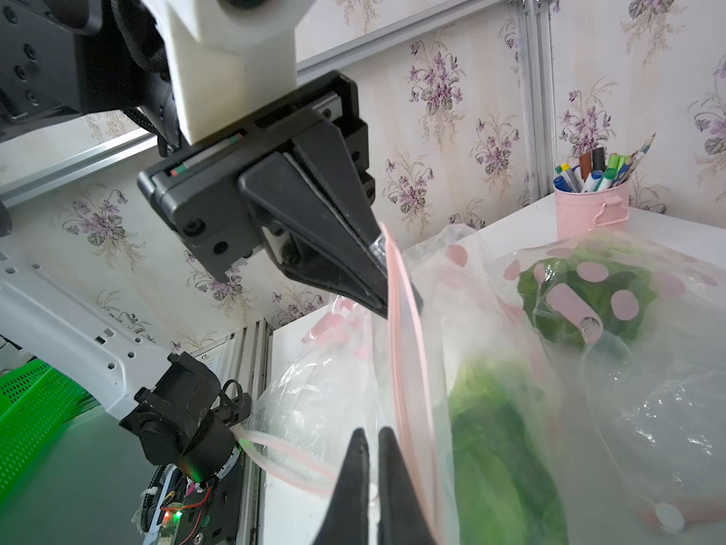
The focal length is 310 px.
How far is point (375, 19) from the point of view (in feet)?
1.768

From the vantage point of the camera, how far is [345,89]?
144 mm

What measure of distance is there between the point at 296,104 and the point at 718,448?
0.392 metres

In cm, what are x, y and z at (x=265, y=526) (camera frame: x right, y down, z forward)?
(-10.4, 25.2, 33.0)

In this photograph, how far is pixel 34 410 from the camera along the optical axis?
561mm

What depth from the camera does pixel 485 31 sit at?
1.937ft

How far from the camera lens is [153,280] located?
0.617 metres

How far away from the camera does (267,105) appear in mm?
133

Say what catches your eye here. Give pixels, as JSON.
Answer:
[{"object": "zip-top bag", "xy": [403, 358]}, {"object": "spotted bag", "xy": [686, 377]}]

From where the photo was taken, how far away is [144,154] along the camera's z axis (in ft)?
1.751

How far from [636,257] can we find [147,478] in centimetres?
66.2

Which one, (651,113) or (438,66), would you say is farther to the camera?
(438,66)

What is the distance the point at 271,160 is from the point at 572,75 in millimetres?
717

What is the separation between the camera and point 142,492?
0.421 meters

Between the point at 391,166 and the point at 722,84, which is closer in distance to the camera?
the point at 722,84

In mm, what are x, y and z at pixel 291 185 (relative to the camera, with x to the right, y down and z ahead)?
(-27, -31, 117)

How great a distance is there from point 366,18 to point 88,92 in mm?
526
